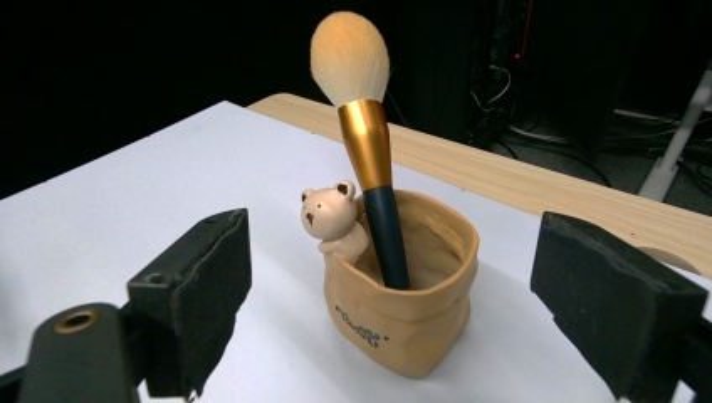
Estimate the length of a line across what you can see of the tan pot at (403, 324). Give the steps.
Actual size ≈ 9.1 cm
Opposite edges: (358, 347), (450, 208)
Size in the image = sqrt((450 - 358)^2 + (347 - 208)^2) = 167 px
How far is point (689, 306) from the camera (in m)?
0.061
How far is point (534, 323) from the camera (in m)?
0.217
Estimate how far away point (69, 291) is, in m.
0.286
